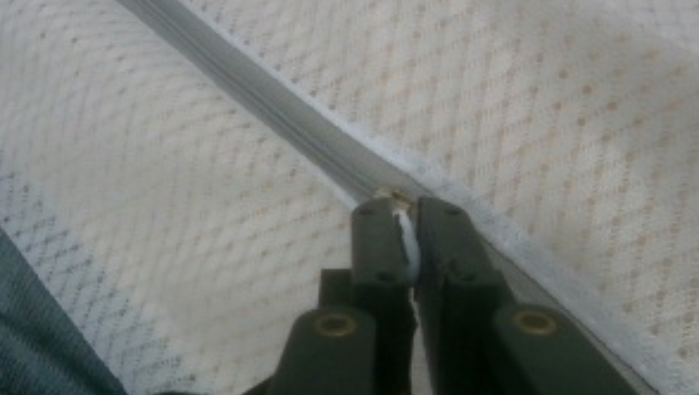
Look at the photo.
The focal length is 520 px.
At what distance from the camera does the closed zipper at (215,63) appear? 7.1 inches.
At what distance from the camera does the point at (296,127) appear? 6.5 inches.
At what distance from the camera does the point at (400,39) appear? 6.4 inches.
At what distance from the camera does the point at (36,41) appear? 7.3 inches.
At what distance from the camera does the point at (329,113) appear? 6.5 inches.
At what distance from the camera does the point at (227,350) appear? 5.8 inches.
